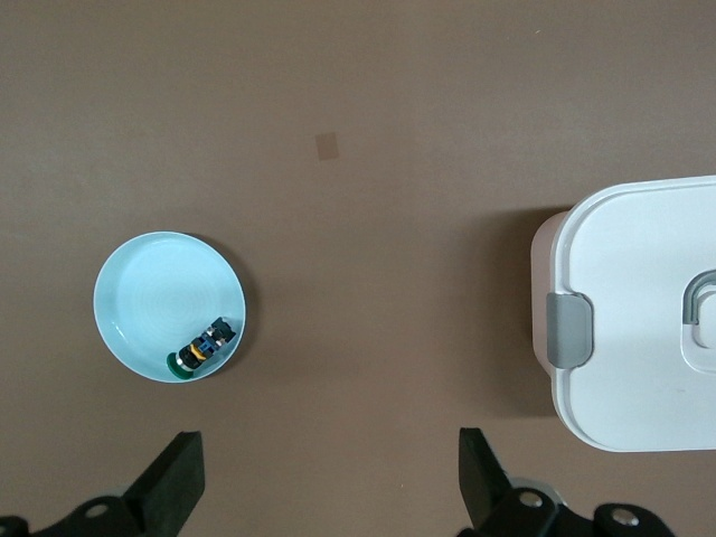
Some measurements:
Straight-line distance, the light blue plate located at (147,303) to the spot at (653,94)? Reply in plain English.
Answer: The segment joining the light blue plate located at (147,303) and the spot at (653,94) has a length of 64.1 cm.
Based on this photo, what's the distance between the spot at (574,293) and the spot at (335,272)? Reply in plain English.
Answer: As the crow flies, the spot at (574,293) to the spot at (335,272) is 26.6 cm.
Determine whether the light blue plate located at (147,303) is positioned at a distance of less than 100 cm from the camera. (Y/N)
Answer: Y
The spot at (223,142) and the spot at (574,293): which is further from the camera? Reply in plain English.
Answer: Seen from the camera, of the spot at (223,142) and the spot at (574,293) the further one is the spot at (223,142).
